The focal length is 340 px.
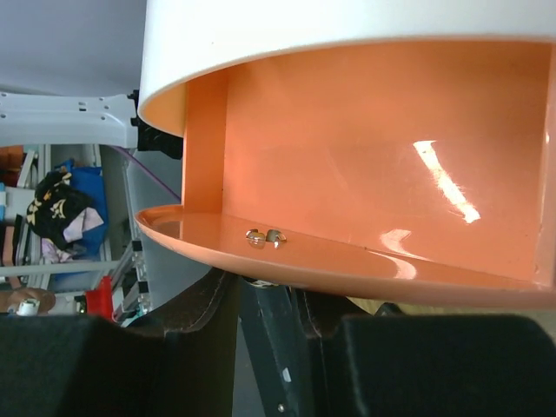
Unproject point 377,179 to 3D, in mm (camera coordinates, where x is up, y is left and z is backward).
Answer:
(13, -40, -139)

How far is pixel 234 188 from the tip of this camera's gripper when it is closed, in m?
0.074

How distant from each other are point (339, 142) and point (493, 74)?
6.3cm

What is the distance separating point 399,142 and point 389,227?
0.109 ft

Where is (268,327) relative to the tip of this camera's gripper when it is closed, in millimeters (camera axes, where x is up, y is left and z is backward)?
(-143, 10, -326)

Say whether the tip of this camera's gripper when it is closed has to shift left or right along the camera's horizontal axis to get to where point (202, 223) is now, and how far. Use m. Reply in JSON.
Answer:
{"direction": "left", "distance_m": 0.033}

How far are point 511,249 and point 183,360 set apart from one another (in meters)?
0.101

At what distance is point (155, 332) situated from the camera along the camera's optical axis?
0.062 metres

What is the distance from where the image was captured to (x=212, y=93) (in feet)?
0.668

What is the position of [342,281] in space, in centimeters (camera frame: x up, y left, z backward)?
(-1.8, -1.6, -8.5)

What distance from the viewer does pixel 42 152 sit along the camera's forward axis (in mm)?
2233

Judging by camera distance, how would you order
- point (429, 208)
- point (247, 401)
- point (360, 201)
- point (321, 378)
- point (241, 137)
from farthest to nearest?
point (247, 401) > point (241, 137) > point (360, 201) > point (429, 208) > point (321, 378)

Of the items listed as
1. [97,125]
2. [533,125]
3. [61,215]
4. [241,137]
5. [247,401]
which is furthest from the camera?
[61,215]

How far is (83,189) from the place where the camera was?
6.101 ft

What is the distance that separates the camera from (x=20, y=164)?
2.182 metres

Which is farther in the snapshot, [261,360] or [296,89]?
[261,360]

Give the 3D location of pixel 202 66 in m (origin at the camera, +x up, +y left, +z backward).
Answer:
(0.041, 0.022, -0.096)

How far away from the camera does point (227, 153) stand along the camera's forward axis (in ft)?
0.708

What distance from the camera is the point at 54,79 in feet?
2.361

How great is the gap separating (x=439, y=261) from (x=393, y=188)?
32 mm

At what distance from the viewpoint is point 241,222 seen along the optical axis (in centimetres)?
18.8

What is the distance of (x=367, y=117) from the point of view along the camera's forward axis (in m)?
0.141

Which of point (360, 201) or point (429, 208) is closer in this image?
point (429, 208)

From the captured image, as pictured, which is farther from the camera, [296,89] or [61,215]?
[61,215]

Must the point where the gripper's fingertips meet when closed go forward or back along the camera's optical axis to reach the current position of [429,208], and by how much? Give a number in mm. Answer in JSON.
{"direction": "back", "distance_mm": 25}

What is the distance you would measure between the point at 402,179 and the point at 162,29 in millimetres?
100

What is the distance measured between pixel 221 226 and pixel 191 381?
0.109m
